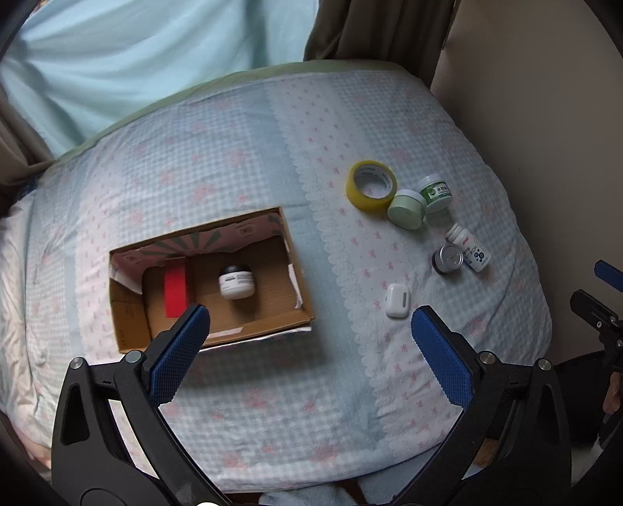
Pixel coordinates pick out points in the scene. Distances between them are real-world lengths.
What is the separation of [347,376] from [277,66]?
846 mm

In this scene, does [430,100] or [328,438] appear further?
[430,100]

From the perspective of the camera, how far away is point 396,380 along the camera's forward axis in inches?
13.42

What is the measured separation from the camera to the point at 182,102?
0.553m

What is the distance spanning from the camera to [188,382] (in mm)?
324

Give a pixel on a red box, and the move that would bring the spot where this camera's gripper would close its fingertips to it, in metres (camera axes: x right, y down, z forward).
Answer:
(175, 288), offset (-0.223, 0.044, 0.215)

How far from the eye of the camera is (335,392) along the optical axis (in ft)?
1.098

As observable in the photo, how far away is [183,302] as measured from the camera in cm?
33.8

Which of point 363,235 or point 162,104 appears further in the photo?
point 162,104

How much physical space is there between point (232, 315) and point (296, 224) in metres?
0.199

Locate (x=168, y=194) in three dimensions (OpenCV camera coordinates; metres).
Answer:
(-0.309, -0.100, 0.447)

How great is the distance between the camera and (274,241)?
0.420m

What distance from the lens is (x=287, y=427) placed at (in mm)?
308

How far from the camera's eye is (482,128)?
55.3 cm

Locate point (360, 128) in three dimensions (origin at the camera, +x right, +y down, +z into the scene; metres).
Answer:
(0.125, -0.279, 0.537)

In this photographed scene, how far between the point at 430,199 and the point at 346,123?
0.923 ft

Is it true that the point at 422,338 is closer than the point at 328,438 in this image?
Yes

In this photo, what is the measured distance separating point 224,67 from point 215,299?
0.791m
